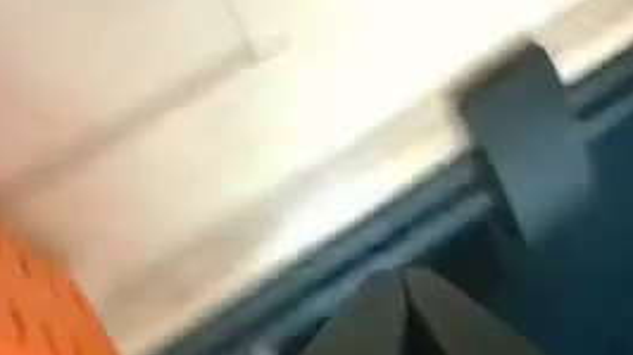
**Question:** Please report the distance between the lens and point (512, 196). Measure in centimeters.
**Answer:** The camera is 21.9 centimeters from point (512, 196).

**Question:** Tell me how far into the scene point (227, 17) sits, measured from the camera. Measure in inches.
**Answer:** About 6.7 inches from the camera.

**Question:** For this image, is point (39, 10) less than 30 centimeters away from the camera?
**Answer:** yep

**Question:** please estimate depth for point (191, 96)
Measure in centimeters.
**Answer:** Maybe 17.7 centimeters.

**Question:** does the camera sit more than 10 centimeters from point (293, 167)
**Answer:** yep

